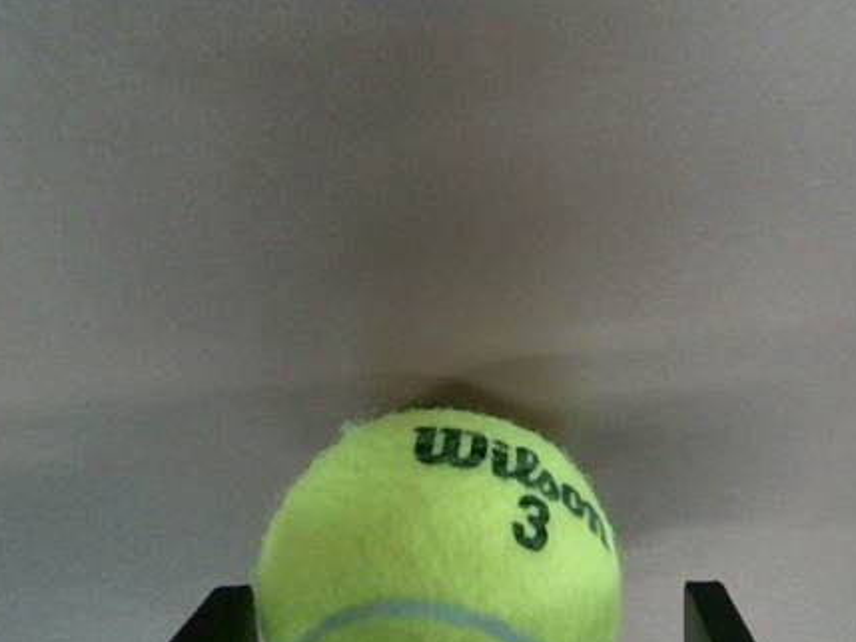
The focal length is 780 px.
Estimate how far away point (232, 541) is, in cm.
18.5
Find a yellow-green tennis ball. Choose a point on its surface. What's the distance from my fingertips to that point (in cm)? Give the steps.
Where the fingertips would meet: pixel (470, 601), depth ≈ 16.4 cm
Yellow-green tennis ball: pixel (439, 575), depth ≈ 12.3 cm
Forward = object depth − fingertip depth = 12.3 − 16.4 = -4.1 cm
Right of the fingertips ≈ -0.2 cm
Down from the fingertips ≈ -1.9 cm
Total distance = √(forward² + right² + down²) = √((-4.1)² + (-0.2)² + (-1.9)²) = 4.5 cm
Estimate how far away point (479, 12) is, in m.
0.129
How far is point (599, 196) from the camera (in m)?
0.145
